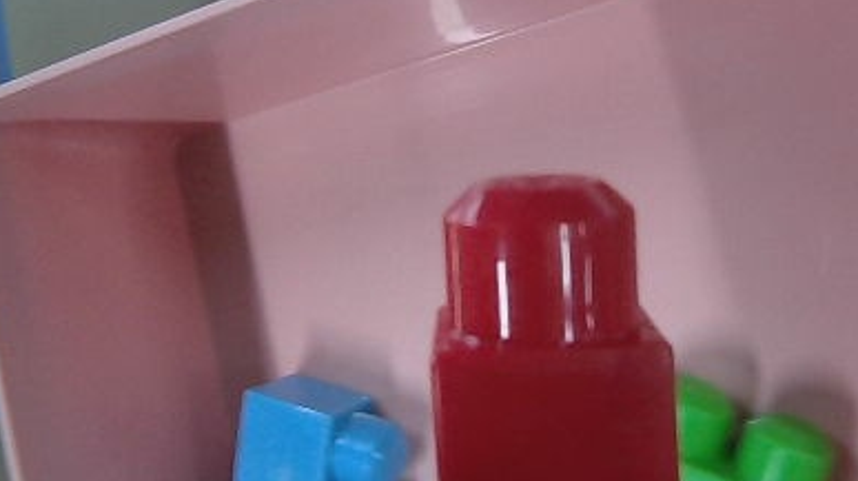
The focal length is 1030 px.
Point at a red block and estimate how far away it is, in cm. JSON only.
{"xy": [553, 371], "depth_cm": 13.2}
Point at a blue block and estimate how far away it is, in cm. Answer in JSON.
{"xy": [315, 455], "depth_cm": 37.2}
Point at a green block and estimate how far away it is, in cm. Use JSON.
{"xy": [759, 477], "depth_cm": 31.1}
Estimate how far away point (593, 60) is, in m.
0.357
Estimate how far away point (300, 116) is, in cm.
40.6
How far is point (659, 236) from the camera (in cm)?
35.0
